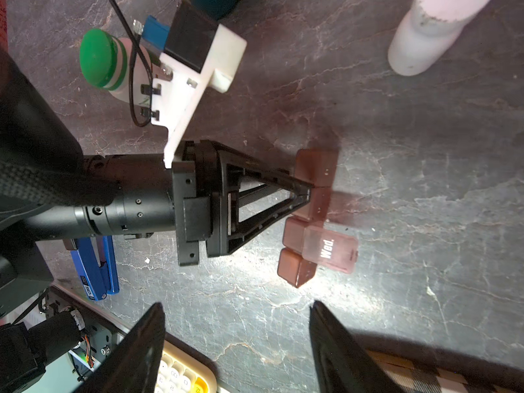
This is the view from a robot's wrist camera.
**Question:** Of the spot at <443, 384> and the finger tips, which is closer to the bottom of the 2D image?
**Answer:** The spot at <443, 384>

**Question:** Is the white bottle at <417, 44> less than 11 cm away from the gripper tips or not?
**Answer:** No

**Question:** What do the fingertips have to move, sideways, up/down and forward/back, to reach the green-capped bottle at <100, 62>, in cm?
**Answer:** Left by 10.4 cm, up by 9.4 cm, forward by 14.0 cm

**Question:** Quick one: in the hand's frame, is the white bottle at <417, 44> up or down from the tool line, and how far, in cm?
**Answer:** Up by 10.3 cm

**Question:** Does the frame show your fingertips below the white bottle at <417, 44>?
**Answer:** Yes

